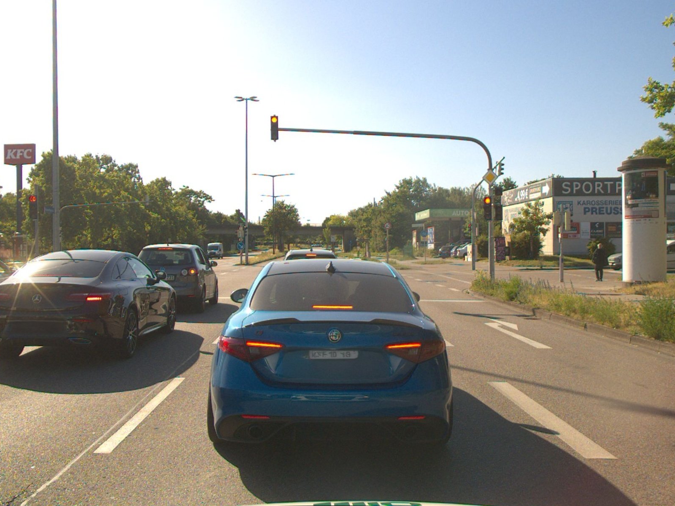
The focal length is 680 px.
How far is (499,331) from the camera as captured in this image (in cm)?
1324

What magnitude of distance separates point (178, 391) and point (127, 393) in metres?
0.55

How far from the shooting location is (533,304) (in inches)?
706

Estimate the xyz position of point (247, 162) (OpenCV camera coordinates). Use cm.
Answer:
(-815, -780, 6113)

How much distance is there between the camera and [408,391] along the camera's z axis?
454 cm

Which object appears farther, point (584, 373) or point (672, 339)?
point (672, 339)

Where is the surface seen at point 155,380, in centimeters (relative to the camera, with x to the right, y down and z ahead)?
(-212, 141, 791)

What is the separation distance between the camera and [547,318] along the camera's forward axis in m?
16.0

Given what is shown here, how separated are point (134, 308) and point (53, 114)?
18293mm

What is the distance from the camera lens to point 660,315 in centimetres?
1124

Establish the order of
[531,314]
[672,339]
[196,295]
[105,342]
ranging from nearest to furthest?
[105,342]
[672,339]
[196,295]
[531,314]

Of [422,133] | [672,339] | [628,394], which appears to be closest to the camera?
[628,394]

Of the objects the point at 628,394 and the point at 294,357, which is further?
the point at 628,394

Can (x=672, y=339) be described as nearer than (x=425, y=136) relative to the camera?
Yes

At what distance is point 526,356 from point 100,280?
6.08 metres

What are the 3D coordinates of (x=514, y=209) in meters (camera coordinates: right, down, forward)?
(17.14, -4.00, 65.98)

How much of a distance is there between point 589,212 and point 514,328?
45572 millimetres

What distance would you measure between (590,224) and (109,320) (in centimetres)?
5287

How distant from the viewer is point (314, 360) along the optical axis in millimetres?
4616

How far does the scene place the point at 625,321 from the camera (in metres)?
13.2

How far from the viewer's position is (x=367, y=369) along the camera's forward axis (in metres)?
4.60

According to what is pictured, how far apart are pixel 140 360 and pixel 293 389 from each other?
17.1 ft

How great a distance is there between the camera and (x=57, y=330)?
8.30m
